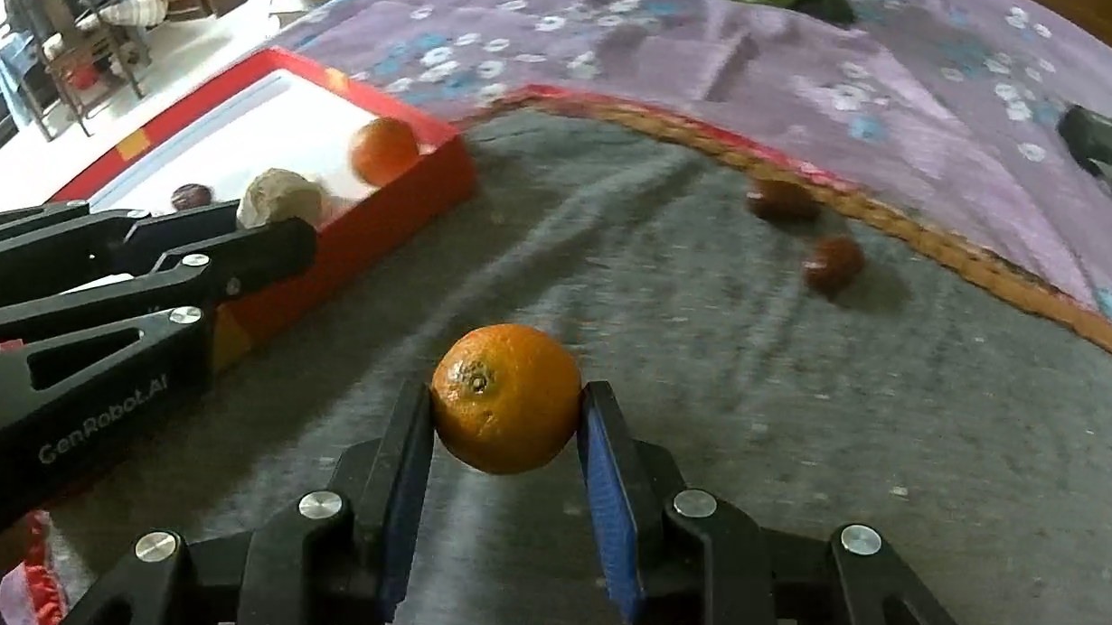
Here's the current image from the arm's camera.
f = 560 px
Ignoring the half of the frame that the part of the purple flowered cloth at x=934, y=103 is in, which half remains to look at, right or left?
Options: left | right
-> left
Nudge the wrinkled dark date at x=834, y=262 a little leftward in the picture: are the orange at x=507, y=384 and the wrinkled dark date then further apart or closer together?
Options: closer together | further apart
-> closer together
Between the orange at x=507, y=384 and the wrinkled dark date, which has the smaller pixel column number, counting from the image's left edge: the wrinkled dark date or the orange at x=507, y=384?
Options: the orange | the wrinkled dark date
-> the orange
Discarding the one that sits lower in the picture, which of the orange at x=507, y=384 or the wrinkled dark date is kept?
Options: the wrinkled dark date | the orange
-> the wrinkled dark date
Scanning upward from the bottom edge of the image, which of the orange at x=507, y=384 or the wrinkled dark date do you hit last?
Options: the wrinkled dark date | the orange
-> the wrinkled dark date
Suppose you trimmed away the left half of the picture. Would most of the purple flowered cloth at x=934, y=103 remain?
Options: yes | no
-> yes
